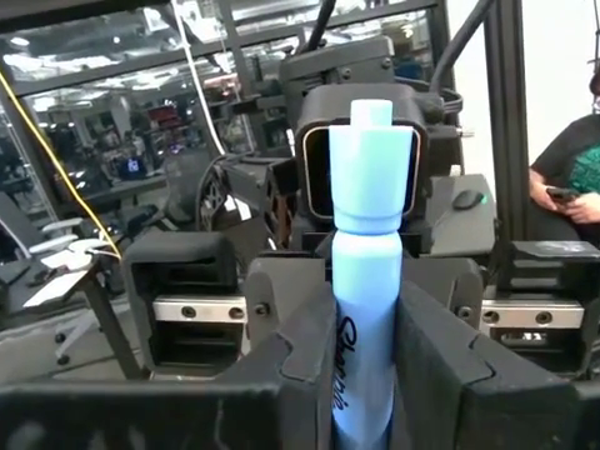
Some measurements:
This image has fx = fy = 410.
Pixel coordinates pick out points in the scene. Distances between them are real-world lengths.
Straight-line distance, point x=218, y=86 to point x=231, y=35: 0.37 m.
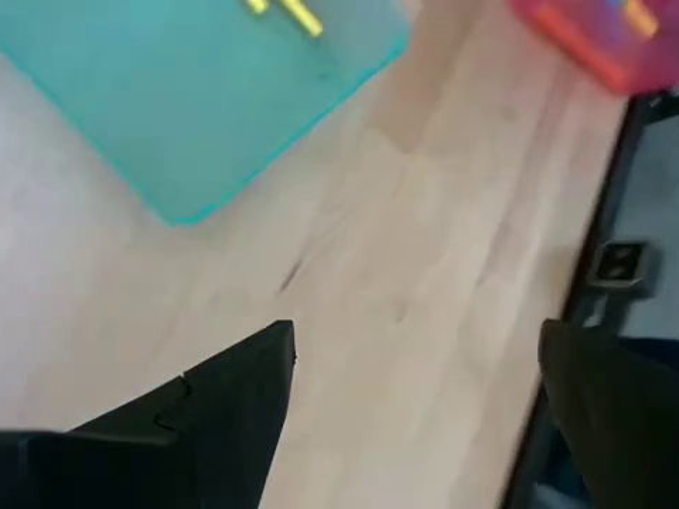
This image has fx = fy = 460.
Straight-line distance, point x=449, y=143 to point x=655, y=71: 0.22 m.
